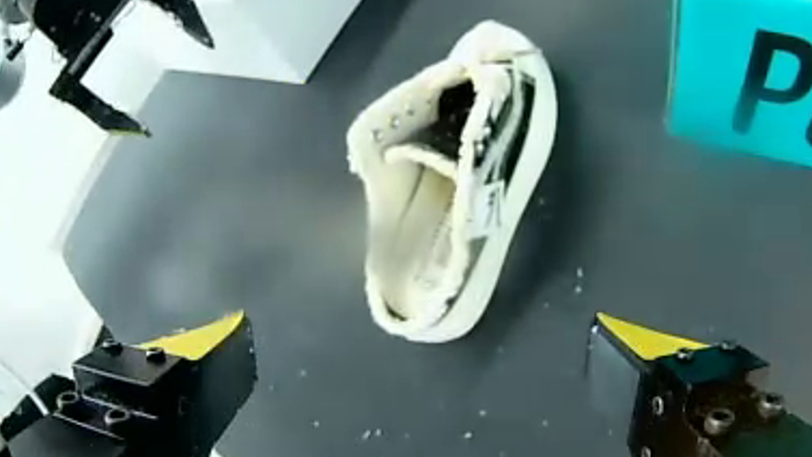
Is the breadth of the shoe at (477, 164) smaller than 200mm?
yep
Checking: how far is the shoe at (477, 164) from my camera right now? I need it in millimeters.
I'd say 274mm.
